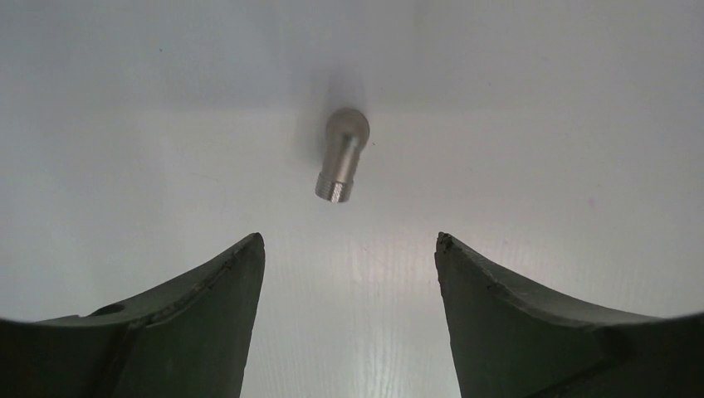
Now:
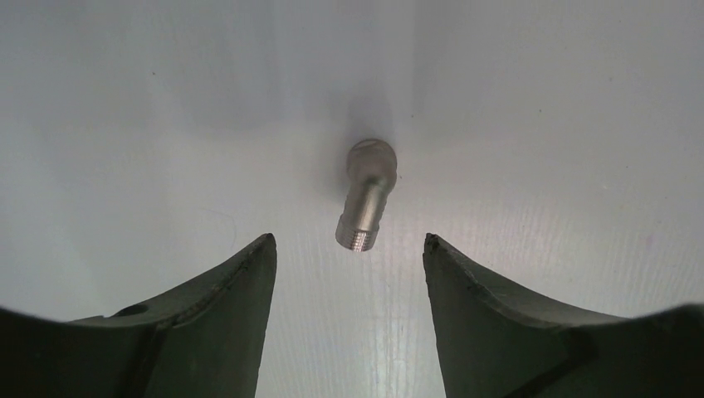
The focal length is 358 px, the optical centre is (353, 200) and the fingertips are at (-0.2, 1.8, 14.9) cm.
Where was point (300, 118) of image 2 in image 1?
[285, 93]
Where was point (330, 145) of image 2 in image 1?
[311, 114]
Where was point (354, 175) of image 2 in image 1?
[331, 136]
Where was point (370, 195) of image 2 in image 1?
[346, 149]
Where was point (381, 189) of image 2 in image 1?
[355, 144]
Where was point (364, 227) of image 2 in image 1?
[340, 179]
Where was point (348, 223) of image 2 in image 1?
[326, 175]
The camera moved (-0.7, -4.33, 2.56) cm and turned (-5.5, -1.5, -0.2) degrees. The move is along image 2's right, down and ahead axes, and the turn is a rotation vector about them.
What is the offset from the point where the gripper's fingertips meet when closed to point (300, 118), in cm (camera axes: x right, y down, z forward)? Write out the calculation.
Same point in image 1: (285, 93)
Lens distortion: small
Corrected for the turn = (285, 93) rotated by (5.5, 1.5, 0.2) degrees = (293, 55)
Disparity in y = 55 − 118 = -63 px
Pixels from centre = 55 − 200 = -145 px
Depth = (focal length × move down − pixels from centre × move ahead) / disparity = (358 × (-4.33) − (-145) × 2.56) / (-63) = (-1550.14 − (-371.2)) / (-63) = -1178.94 / (-63) = 18.7 cm
Right of the camera = (x − centre x) × depth / focal length = (300 − 353) × 18.7 / 358 = -2.8 cm
Down from the camera = (y − centre y) × depth / focal length = (118 − 200) × 18.7 / 358 = -4.3 cm
From the fingertips = (right, down, depth) − fingertips = (-2.8, -4.3, 18.7) − (-0.2, 1.8, 14.9) = (-2.6, -6.1, 3.8) cm
If I closed now, would that point be between the fingertips? no
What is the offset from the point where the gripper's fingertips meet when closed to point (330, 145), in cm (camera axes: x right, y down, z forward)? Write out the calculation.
Same point in image 1: (311, 114)
Lens distortion: small
Corrected for the turn = (311, 114) rotated by (5.5, 1.5, 0.2) degrees = (320, 77)
Disparity in y = 77 − 145 = -68 px
Pixels from centre = 77 − 200 = -123 px
Depth = (focal length × move down − pixels from centre × move ahead) / disparity = (358 × (-4.33) − (-123) × 2.56) / (-68) = (-1550.14 − (-314.88)) / (-68) = -1235.26 / (-68) = 18.2 cm
Right of the camera = (x − centre x) × depth / focal length = (330 − 353) × 18.2 / 358 = -1.2 cm
Down from the camera = (y − centre y) × depth / focal length = (145 − 200) × 18.2 / 358 = -2.8 cm
From the fingertips = (right, down, depth) − fingertips = (-1.2, -2.8, 18.2) − (-0.2, 1.8, 14.9) = (-1.0, -4.6, 3.3) cm
If I closed now, would that point be between the fingertips? no
